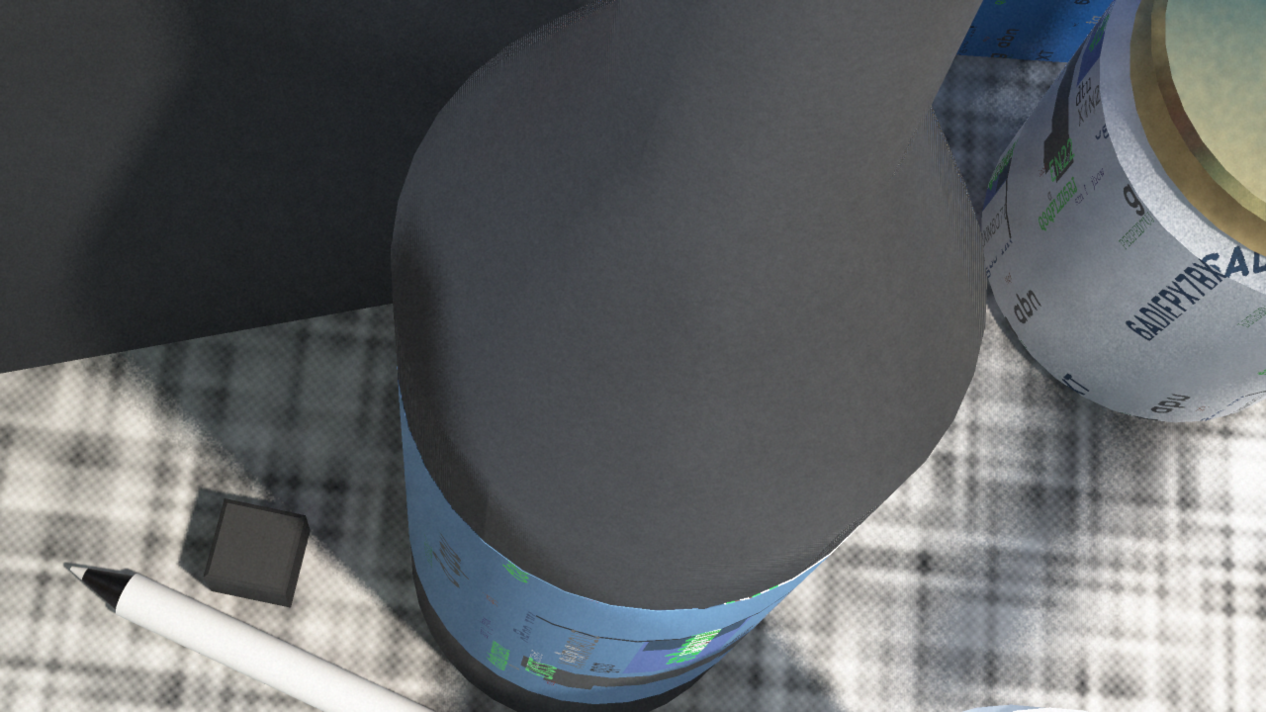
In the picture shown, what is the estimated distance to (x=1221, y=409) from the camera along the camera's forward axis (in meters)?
0.42

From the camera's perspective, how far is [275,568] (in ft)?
1.26

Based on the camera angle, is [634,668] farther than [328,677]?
No

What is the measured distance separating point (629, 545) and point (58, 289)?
0.19 metres

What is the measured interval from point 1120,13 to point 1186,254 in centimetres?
5.0

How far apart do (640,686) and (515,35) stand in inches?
4.74

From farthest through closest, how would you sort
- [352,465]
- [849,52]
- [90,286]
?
[352,465], [90,286], [849,52]

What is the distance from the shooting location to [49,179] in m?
0.32

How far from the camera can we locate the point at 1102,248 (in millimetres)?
372

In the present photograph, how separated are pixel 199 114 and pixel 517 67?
4.51 inches

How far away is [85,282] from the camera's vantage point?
14.46 inches

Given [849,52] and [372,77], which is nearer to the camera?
[849,52]

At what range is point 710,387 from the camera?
196 millimetres

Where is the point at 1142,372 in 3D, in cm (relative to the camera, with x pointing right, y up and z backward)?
(11.1, -0.4, -40.0)

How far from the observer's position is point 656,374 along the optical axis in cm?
19.5

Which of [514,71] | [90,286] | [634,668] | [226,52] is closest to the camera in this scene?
[514,71]

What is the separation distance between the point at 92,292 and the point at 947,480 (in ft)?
0.63

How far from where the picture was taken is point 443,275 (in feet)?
0.70

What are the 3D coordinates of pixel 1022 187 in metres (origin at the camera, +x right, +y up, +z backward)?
(0.086, 0.037, -0.404)

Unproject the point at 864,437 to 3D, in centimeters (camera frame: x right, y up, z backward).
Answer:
(2.7, -0.9, -21.1)

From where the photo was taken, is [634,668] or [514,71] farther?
[634,668]

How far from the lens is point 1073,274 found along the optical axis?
1.274 feet
